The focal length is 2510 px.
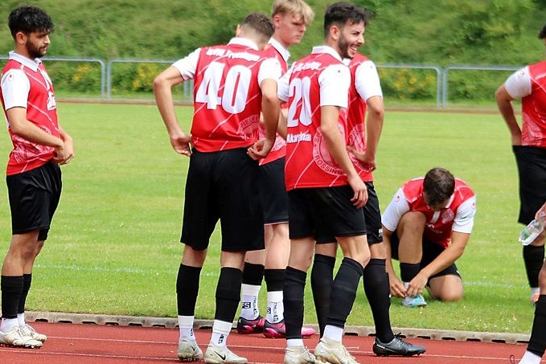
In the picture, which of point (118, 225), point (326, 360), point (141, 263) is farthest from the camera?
point (118, 225)

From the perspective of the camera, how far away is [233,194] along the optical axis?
14.6 meters

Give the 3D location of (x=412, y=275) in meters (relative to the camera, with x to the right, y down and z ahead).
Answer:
(1.08, 0.73, 19.59)

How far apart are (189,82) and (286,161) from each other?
179 ft

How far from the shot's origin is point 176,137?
1477 cm

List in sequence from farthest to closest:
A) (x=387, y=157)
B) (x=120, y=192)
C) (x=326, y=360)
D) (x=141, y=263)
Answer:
(x=387, y=157), (x=120, y=192), (x=141, y=263), (x=326, y=360)

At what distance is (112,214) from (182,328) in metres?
15.4

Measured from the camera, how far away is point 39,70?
611 inches

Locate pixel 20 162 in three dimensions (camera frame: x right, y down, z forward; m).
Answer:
(-1.56, -0.12, 15.48)

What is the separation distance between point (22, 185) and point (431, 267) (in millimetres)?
4648

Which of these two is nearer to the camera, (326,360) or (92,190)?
(326,360)

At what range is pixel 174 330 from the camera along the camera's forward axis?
17.4m

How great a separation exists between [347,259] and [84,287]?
20.9ft

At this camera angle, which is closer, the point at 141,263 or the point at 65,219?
the point at 141,263

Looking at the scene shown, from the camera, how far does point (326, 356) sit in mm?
14133

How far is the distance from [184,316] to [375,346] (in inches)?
54.9

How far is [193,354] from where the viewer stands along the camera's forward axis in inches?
587

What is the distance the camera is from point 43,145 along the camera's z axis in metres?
15.3

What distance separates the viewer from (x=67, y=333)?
1697cm

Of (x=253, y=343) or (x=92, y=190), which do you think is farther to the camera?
(x=92, y=190)

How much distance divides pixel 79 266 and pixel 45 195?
709 cm

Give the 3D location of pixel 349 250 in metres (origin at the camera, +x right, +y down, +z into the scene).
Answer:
(0.44, 0.39, 14.47)

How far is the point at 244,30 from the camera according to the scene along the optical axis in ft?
49.1
